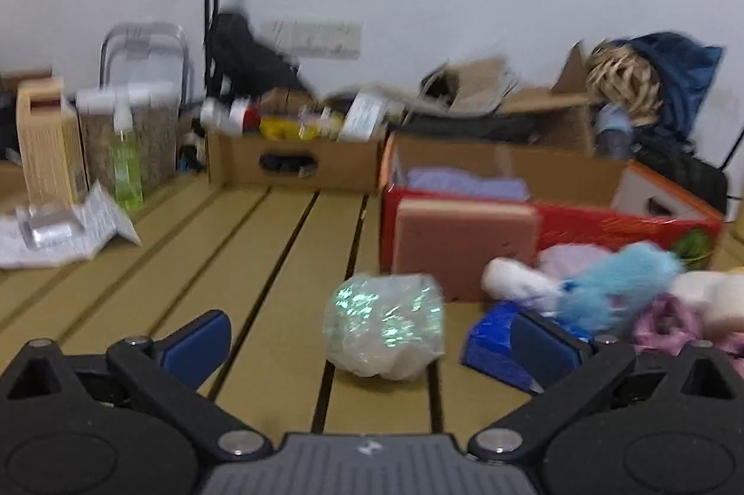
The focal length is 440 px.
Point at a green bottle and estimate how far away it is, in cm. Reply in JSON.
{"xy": [126, 160], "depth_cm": 42.6}
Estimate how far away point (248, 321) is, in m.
0.276
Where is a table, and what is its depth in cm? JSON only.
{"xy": [79, 302], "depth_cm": 26.4}
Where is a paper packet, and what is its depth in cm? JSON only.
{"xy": [49, 228], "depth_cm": 35.8}
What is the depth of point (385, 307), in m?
0.213
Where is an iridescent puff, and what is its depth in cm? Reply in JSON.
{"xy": [385, 325], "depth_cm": 20.6}
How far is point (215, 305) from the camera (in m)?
0.287
